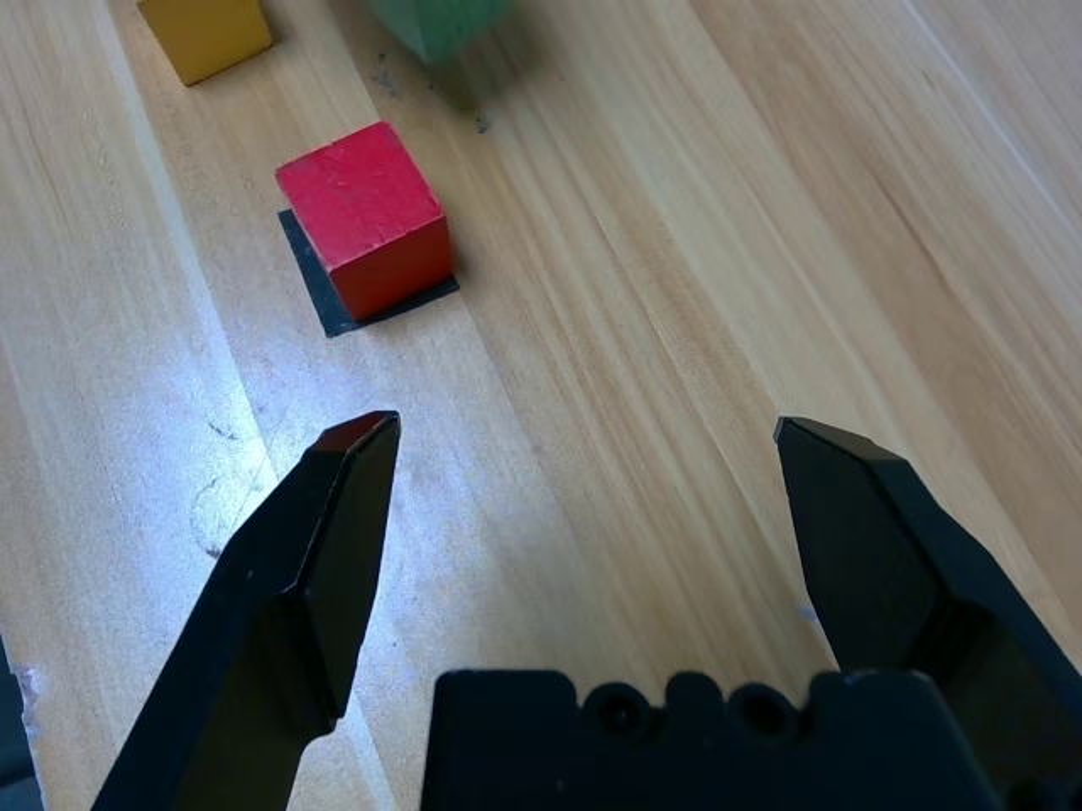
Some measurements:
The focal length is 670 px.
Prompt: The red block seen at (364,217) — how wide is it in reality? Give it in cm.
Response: I'd put it at 4 cm.

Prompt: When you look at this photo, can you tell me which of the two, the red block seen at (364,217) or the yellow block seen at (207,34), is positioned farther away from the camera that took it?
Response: the yellow block

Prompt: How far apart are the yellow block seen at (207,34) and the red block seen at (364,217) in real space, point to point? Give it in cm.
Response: My estimate is 11 cm.

